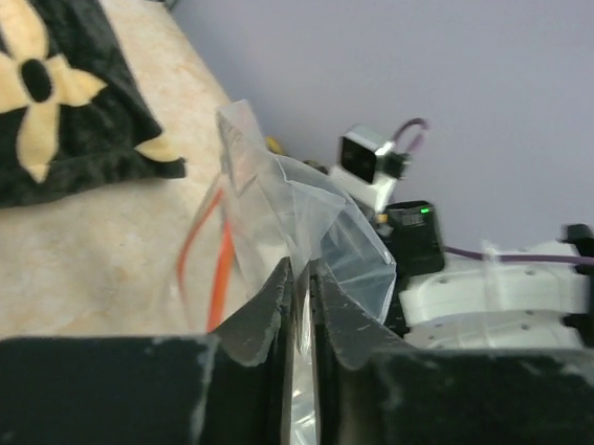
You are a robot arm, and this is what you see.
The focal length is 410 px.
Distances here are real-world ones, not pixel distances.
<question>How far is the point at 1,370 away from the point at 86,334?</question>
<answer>42.9 centimeters</answer>
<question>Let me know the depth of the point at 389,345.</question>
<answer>7.6 centimeters</answer>
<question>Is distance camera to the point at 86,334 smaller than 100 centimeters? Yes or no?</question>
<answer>yes</answer>
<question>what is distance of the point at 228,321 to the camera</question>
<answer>9.1 centimeters</answer>
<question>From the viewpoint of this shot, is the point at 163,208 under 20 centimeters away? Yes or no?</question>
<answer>no</answer>
